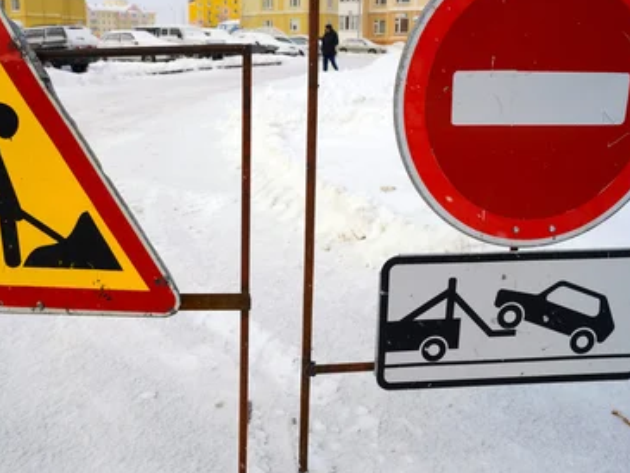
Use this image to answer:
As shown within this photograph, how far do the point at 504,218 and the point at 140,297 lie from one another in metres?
1.10

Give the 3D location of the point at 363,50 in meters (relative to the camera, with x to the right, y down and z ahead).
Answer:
(3.49, -13.68, 43.16)

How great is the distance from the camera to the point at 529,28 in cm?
166

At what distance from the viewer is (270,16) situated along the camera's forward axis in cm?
6646

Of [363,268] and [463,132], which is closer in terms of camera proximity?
[463,132]

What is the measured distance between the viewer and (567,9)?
1675mm

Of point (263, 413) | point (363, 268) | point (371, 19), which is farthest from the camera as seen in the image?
point (371, 19)

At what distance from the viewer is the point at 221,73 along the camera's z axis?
21.1 m

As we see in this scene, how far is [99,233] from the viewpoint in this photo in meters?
1.67

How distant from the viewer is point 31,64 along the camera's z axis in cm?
153

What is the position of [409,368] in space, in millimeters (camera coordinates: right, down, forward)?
(286, 406, 1906)

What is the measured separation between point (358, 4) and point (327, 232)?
5860 cm

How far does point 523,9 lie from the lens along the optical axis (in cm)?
165

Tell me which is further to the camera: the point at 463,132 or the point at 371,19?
the point at 371,19

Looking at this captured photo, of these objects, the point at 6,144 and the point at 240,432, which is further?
the point at 240,432

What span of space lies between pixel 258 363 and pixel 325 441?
65 cm

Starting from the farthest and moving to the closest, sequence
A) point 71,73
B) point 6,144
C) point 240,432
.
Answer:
point 71,73 > point 240,432 > point 6,144

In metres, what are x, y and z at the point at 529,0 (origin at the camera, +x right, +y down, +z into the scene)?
(0.58, -0.64, 1.65)

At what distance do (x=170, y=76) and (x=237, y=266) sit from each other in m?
17.3

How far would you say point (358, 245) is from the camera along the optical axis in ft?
13.9

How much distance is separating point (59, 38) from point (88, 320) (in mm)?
22216

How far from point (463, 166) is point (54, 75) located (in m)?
17.6

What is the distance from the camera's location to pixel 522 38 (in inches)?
65.6
